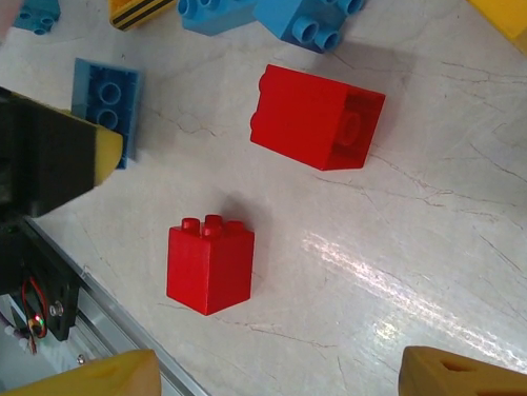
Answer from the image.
If you rotated this photo by 180 degrees, would the blue lego at (39,14) be the lower of the two, compared with the blue brick at (106,92)?
Answer: yes
Scanning the camera image from right to left, does the blue lego at (39,14) show up later than the gripper?
Answer: yes
